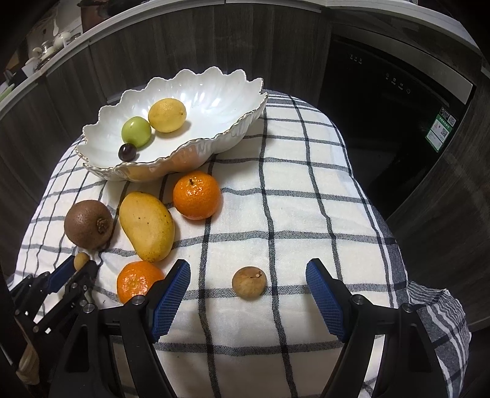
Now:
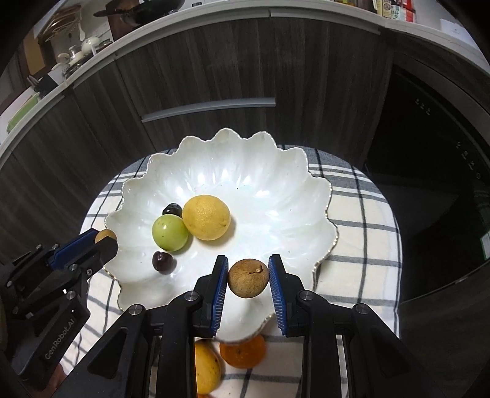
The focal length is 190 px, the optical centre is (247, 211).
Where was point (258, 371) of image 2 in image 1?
[218, 230]
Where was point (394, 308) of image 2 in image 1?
[349, 174]
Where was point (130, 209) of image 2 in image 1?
[103, 125]
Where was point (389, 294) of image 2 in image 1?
[339, 162]
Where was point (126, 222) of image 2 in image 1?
[99, 133]
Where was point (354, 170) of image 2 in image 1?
[291, 97]
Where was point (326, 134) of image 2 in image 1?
hidden
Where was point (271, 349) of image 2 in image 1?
[227, 200]
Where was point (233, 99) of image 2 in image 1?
hidden
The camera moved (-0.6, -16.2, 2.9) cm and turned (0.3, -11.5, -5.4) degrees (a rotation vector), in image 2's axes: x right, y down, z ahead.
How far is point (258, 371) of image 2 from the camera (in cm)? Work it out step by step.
Same point in image 1: (218, 230)
Lens distortion: too large to triangulate
Depth ≈ 15.4 cm
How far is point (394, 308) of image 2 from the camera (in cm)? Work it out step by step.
Same point in image 1: (349, 174)
Lens distortion: too large to triangulate
Depth ≈ 16.5 cm
